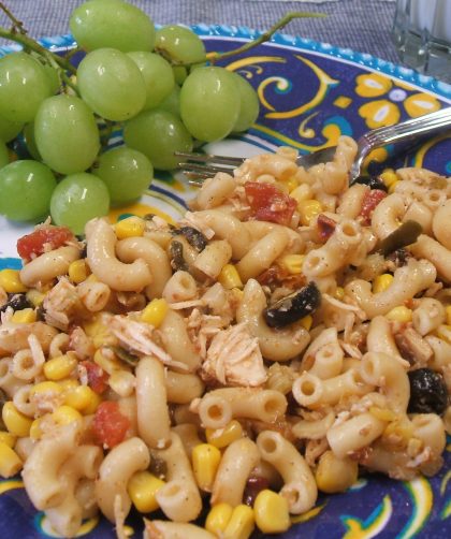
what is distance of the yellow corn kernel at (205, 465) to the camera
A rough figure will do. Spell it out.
Two hundred thirty-six millimetres.
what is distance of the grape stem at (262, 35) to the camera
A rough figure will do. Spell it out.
Three hundred thirty-four millimetres.
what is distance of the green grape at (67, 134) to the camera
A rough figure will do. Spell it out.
Two hundred ninety-six millimetres.
